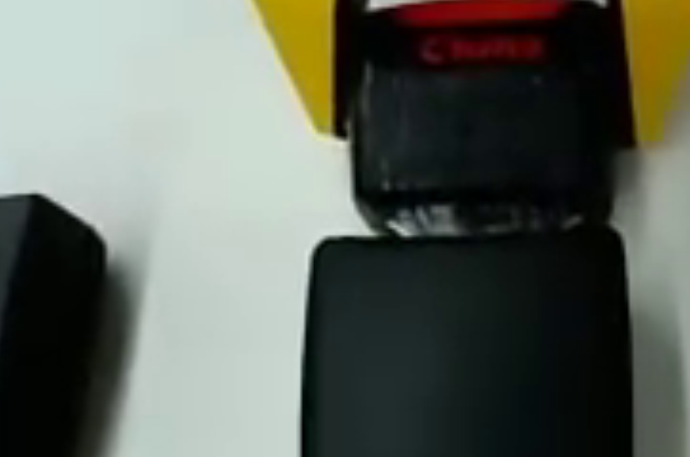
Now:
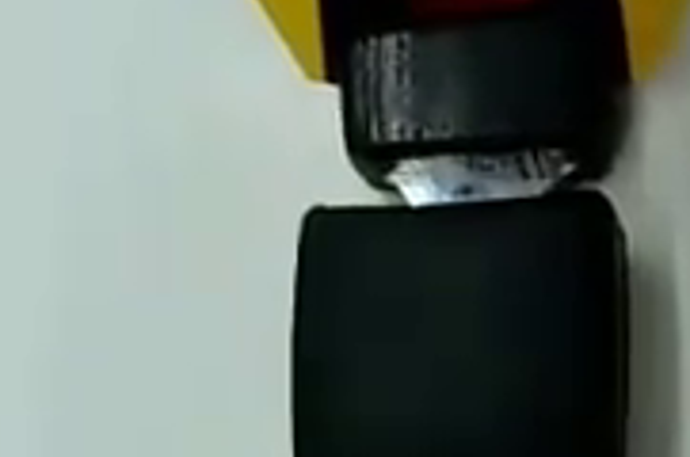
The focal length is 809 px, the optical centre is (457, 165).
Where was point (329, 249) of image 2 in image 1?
moved
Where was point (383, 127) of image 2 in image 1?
moved
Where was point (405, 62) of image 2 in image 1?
moved
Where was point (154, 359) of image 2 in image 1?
out of view
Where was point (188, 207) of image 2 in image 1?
out of view
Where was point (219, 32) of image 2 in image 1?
out of view
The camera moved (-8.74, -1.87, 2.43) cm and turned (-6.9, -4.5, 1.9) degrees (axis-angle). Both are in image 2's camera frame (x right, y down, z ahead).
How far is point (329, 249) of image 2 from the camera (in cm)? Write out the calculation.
Match in image 1: it moved, so can't triangulate
Depth by eye: about 12.1 cm
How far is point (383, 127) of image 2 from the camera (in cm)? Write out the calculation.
Match in image 1: it moved, so can't triangulate
Depth by eye: about 14.0 cm
